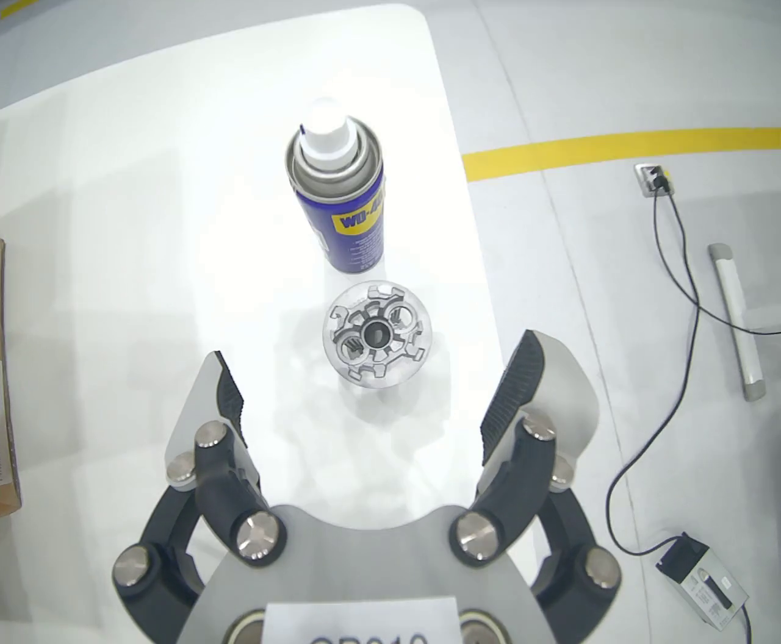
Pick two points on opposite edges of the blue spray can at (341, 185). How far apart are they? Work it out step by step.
Physical size ≈ 4.2 cm
Edge pixels: (301, 204), (382, 166)
Apparent size = √((382 - 301)² + (204 - 166)²) = 89 px
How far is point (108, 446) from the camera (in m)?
0.212
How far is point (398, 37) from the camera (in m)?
0.245
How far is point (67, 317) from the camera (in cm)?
22.5
